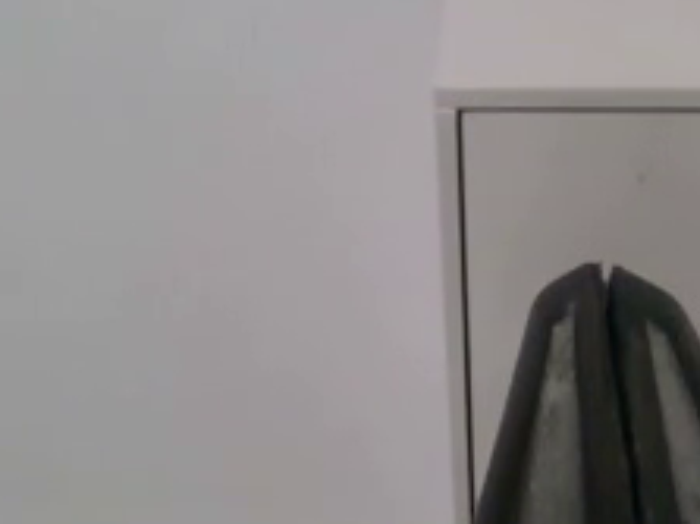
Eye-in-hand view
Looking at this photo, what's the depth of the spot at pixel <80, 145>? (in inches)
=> 32.4 inches
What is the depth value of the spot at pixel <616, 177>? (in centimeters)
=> 46.2 centimeters
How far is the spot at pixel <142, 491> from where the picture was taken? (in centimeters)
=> 105.5 centimeters
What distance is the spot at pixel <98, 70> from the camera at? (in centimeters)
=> 78.5 centimeters
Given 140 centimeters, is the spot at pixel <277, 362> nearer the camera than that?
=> yes
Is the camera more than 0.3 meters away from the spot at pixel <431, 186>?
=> yes
